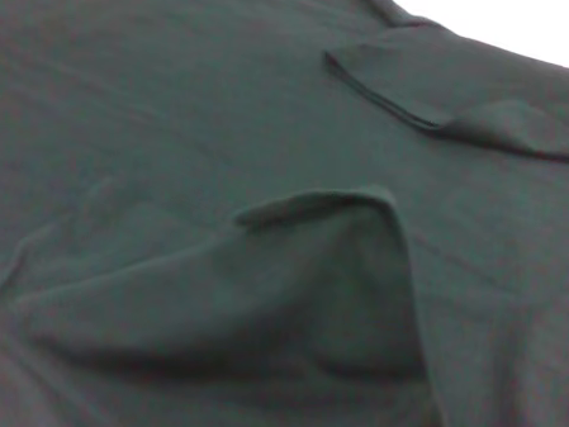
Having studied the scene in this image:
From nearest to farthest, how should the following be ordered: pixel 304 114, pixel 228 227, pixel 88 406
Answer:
pixel 88 406
pixel 228 227
pixel 304 114

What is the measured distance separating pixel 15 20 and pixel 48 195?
190 millimetres

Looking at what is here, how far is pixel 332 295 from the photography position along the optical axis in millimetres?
307

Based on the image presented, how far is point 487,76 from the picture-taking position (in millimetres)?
486

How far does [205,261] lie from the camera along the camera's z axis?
31.1cm

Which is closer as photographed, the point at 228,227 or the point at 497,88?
the point at 228,227

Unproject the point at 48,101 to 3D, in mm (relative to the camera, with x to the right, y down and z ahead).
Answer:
(-128, -61, 414)

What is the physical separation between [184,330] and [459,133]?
0.699 ft

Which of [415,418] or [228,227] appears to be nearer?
[415,418]

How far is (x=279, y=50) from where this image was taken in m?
0.490

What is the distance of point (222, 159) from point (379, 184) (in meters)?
0.079

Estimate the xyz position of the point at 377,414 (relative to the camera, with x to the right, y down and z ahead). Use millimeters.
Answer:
(32, 70, 271)

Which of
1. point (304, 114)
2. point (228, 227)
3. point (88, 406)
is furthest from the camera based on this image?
point (304, 114)

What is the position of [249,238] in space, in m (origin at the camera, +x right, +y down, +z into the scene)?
(-0.015, 0.011, 0.326)

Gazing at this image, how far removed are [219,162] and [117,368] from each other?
0.462ft

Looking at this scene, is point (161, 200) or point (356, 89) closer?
point (161, 200)

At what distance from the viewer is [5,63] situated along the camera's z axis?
0.442 meters

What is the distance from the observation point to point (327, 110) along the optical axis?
1.430 feet

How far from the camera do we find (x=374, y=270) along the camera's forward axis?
0.322m

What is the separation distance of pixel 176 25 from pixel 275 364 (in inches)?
11.61

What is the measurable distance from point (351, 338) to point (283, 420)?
44 mm

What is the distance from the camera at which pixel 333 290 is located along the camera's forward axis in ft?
1.014

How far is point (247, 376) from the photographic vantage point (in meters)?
0.277
